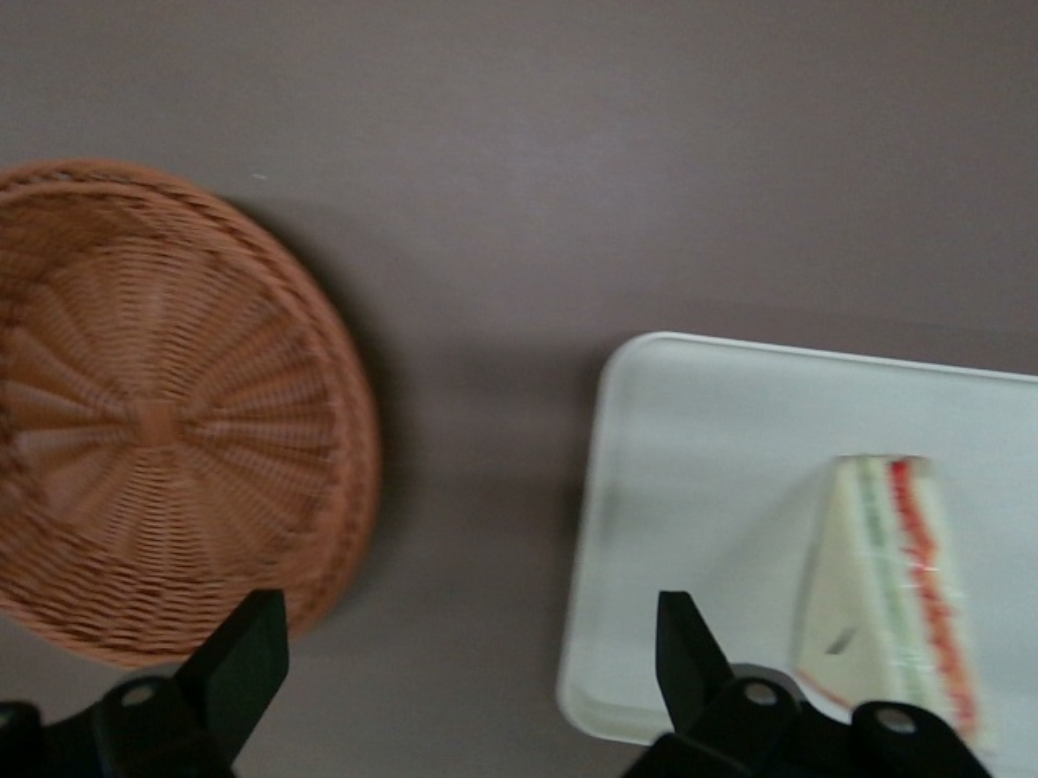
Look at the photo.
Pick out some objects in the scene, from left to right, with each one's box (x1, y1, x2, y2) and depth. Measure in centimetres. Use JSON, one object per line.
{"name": "brown wicker basket", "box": [0, 160, 380, 666], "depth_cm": 38.4}
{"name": "white tray", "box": [558, 334, 1038, 776], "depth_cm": 37.0}

